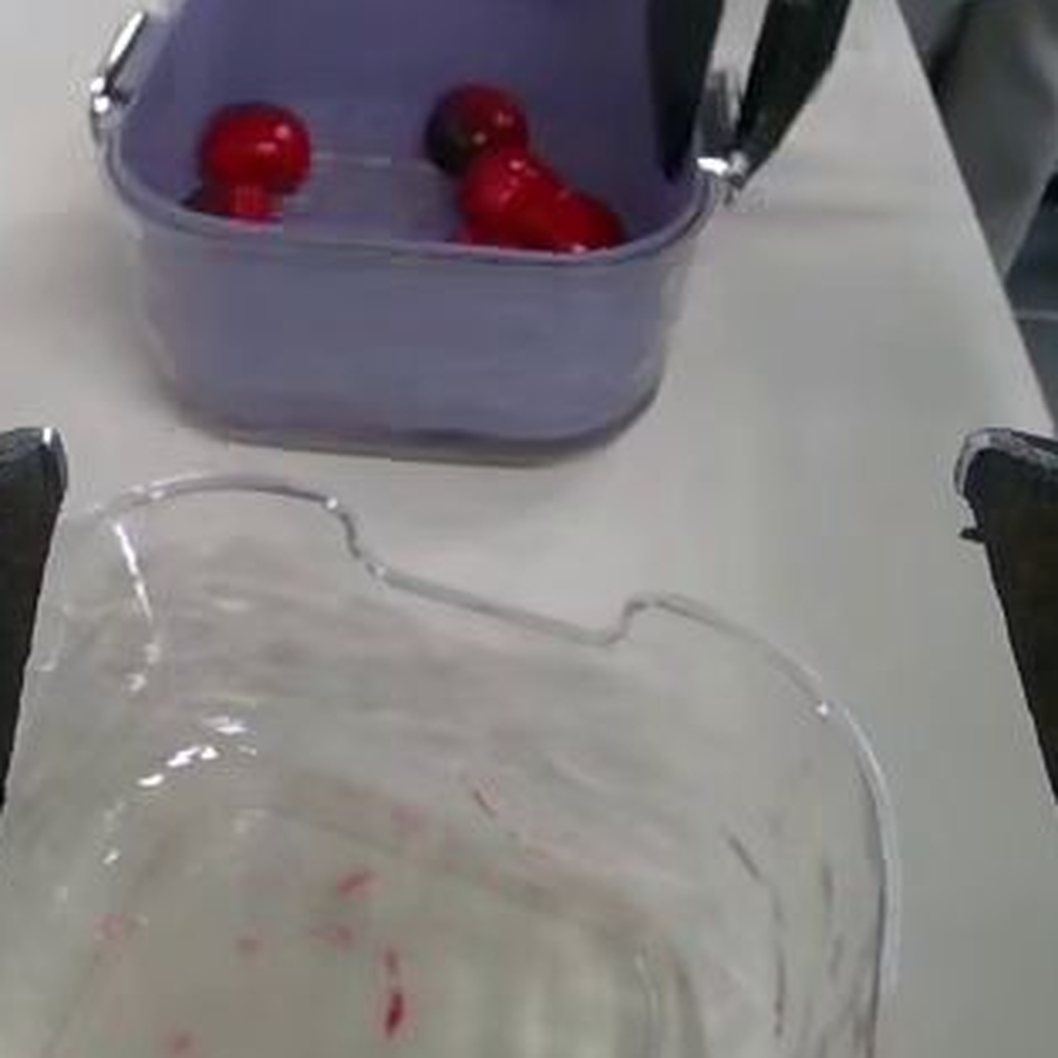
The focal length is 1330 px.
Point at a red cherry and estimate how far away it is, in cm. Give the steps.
Location: (251, 139)
Edge pixels: (200, 149), (308, 149)
Span in the image = 308 − 200 = 108 px
Physical span ≈ 3.2 cm
Distance = focal length × physical span ÷ span in the image = 1330 × 3.2 ÷ 108 = 39.4 cm
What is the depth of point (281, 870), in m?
0.260
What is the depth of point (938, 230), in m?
0.424
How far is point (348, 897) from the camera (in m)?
0.256
